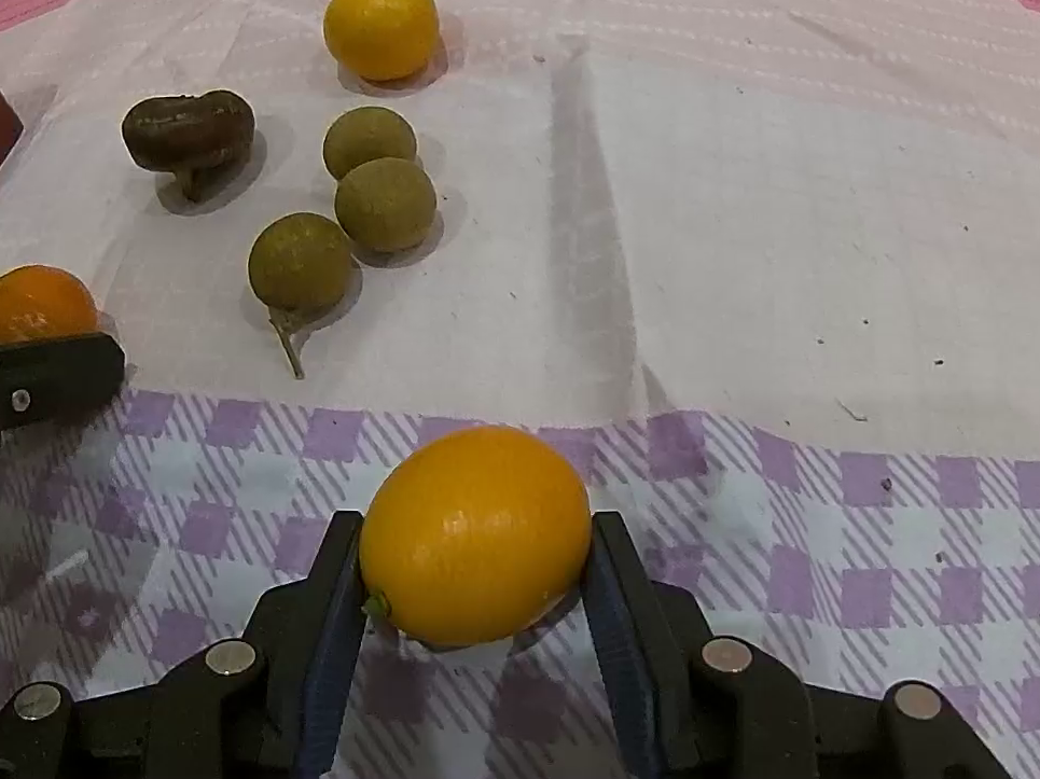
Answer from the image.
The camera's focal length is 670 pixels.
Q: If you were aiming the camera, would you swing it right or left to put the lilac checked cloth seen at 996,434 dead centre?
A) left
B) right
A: B
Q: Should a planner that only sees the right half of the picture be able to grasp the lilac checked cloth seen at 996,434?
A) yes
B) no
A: A
